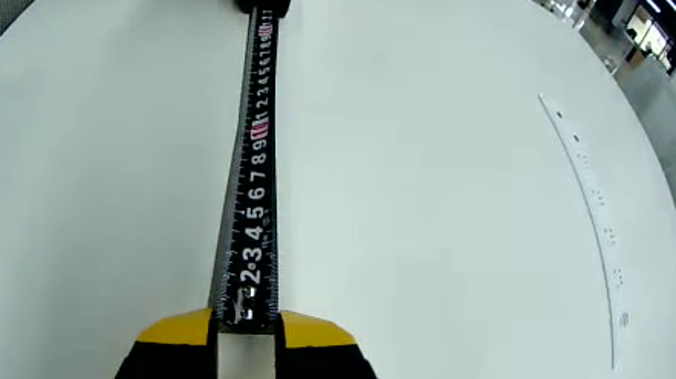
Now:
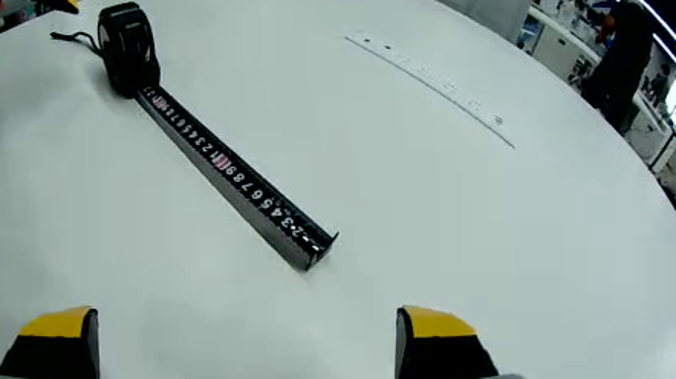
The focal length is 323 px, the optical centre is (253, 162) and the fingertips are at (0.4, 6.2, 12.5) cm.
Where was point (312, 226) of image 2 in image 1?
[269, 286]
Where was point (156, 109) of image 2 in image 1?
[256, 35]
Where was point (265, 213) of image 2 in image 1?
[241, 222]
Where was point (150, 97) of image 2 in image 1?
[263, 21]
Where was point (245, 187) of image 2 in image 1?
[254, 175]
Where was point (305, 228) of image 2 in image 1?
[261, 281]
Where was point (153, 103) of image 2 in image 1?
[259, 28]
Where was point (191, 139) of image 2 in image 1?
[257, 85]
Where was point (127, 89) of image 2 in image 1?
[245, 1]
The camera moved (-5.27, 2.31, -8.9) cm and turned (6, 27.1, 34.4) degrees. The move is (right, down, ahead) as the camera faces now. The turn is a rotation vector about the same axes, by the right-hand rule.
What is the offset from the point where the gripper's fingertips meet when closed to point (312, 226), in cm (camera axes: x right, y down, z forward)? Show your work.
In image 1: (269, 286)
Lens distortion: small
Without the rotation = (269, 286) rotated by (-6, -27.1, -34.4) degrees = (203, 343)
Shift in y = 343 − 226 = 117 px
Pixels from centre = 343 − 162 = 181 px
Depth = (focal length × move down − pixels from centre × move ahead) ÷ shift = (323 × 2.31 − 181 × (-8.9)) ÷ 117 = (746.13 − (-1610.9)) ÷ 117 = 2357.03 ÷ 117 = 20.1 cm
Right of the camera = (x − centre x) × depth ÷ focal length = (312 − 253) × 20.1 ÷ 323 = 3.7 cm
Down from the camera = (y − centre y) × depth ÷ focal length = (226 − 162) × 20.1 ÷ 323 = 4.0 cm
From the fingertips = (right, down, depth) − fingertips = (3.7, 4.0, 20.1) − (0.4, 6.2, 12.5) = (3.3, -2.2, 7.6) cm
Is that point where the fingertips would close? no
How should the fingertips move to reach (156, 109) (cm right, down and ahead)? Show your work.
In image 1: (256, 35)
Lens distortion: small
Without the rotation = (256, 35) rotated by (-6, -27.1, -34.4) degrees = (27, 126)
Shift in x = 27 − 156 = -129 px
Pixels from centre = 27 − 253 = -226 px
Depth = (focal length × move right − pixels from centre × move ahead) ÷ shift = (323 × (-5.27) − (-226) × (-8.9)) ÷ (-129) = (-1702.21 − 2011.4) ÷ (-129) = -3713.61 ÷ (-129) = 28.8 cm
Right of the camera ≈ -9.0 cm
Down from the camera ≈ -4.9 cm
From the fingertips = (right, down, depth) − fingertips = (-9.0, -4.9, 28.8) − (0.4, 6.2, 12.5) = (-9.4, -11.1, 16.3) cm
Is that point where the fingertips would close? no
